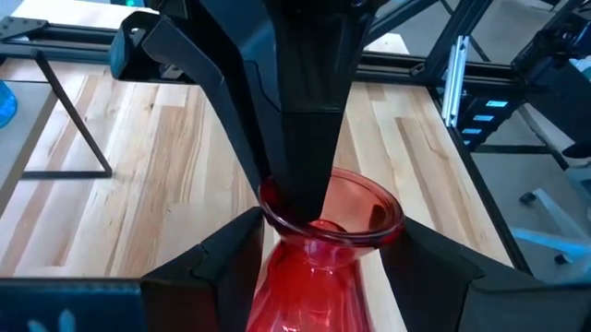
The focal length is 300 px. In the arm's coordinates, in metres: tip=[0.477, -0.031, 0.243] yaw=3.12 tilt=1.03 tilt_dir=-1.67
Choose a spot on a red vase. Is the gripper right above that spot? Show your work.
Red vase: pixel (310, 294)
Going straight down, the gripper lands at: (325, 220)
Error right in the image ≈ -0.007 m
Error up in the image ≈ -0.028 m
Image right, in the arm's axes = (cos(yaw), sin(yaw)) = (cos(3.12), sin(3.12)) = (-1.000, 0.022)
Image up, in the arm's axes = (-sin(yaw), cos(yaw)) = (-0.022, -1.000)
Move = error right × image right + error up × image up = -0.007 × (-1.000, 0.022) + (-0.028) × (-0.022, -1.000) = (0.008, 0.028) m
New position = tip + move = (0.477, -0.031) + (0.008, 0.028) = (0.485, -0.003) m
Length of the move = √(0.008² + 0.028²) = 0.029 m
Lined up (within 0.02 m)? 0.029 ≥ 0.02, so no
